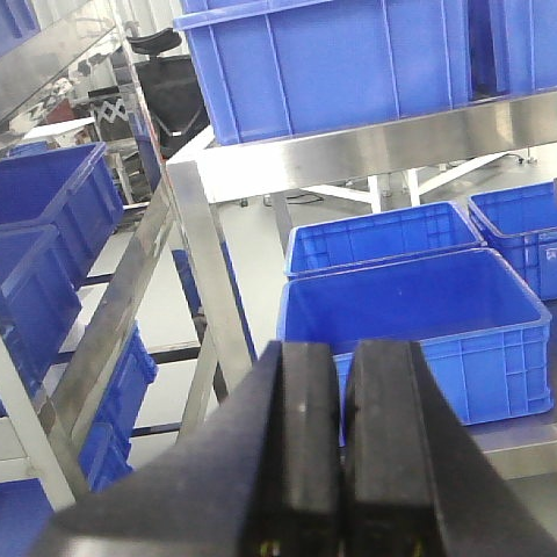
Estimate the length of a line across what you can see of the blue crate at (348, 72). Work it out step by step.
Real span: about 32.5 cm
Endpoints: (196, 72), (469, 72)
Span in pixels = 469 - 196 = 273 px
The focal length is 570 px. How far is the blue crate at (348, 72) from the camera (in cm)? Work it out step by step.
Depth = focal length * real span / span in pixels = 570 * 32.5 / 273 = 67.9 cm
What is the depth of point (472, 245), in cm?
118.3
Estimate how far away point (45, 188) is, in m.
1.265
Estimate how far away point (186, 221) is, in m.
0.697
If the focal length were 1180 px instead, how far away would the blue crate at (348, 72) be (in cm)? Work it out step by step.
Depth = focal length * real span / span in pixels = 1180 * 32.5 / 273 = 140.5 cm
